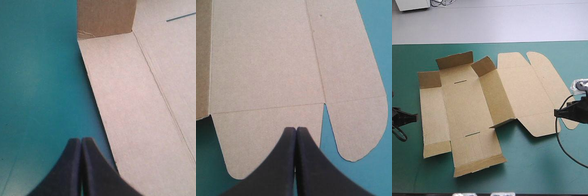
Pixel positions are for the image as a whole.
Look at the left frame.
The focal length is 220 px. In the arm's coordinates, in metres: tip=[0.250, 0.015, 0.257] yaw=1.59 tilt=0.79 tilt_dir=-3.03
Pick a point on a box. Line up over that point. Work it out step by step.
Box: at (152, 102)
Going straight down, the gripper lands at: (93, 175)
Offset right in the image ≈ 0.083 m
Offset up in the image ≈ 0.088 m
Image right, in the arm's axes = (cos(yaw), sin(yaw)) = (cos(1.59), sin(1.59)) = (-0.019, 1.000)
Image up, in the arm's axes = (-sin(yaw), cos(yaw)) = (-1.000, -0.019)
Move = offset right × image right + offset up × image up = 0.083 × (-0.019, 1.000) + 0.088 × (-1.000, -0.019) = (-0.090, 0.081) m
Target = tip + move = (0.250, 0.015) + (-0.090, 0.081) = (0.160, 0.096) m
Length of the move = √((-0.090)² + 0.081²) = 0.121 m
Lined up already (within 0.02 m)? 0.121 ≥ 0.02, so no
